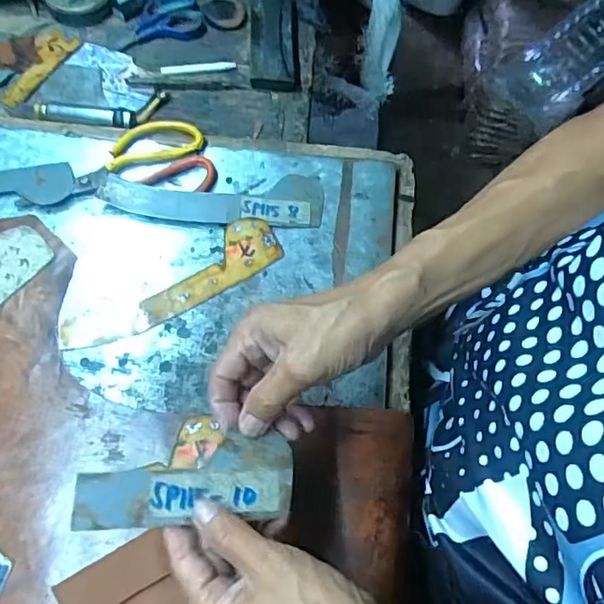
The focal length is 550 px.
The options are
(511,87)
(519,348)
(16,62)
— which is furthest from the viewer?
(511,87)

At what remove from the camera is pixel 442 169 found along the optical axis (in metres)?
1.747

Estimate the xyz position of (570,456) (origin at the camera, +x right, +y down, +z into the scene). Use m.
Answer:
(0.115, 0.066, 0.235)

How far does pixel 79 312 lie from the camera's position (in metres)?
0.477

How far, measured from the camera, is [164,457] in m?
0.430

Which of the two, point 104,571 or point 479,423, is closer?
point 479,423

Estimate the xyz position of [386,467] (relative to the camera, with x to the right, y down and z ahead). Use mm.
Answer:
(66, 130, 431)

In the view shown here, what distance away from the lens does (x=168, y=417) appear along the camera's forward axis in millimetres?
445

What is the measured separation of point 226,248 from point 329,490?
23.0cm

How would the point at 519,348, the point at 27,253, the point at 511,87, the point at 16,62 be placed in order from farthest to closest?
1. the point at 511,87
2. the point at 16,62
3. the point at 27,253
4. the point at 519,348

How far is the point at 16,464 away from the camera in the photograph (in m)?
0.420

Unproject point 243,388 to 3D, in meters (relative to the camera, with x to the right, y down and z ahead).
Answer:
(-0.039, 0.059, 0.374)

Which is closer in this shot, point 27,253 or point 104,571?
point 104,571

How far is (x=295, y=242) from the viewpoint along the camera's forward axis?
0.513 meters

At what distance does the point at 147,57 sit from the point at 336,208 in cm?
31.2

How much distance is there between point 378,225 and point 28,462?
1.174ft

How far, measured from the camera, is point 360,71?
1.008 metres

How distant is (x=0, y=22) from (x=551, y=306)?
0.694m

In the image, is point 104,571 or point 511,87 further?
point 511,87

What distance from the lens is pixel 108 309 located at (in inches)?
18.99

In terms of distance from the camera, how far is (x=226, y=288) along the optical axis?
0.493m

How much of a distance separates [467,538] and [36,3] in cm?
73.5

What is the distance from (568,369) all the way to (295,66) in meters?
0.500
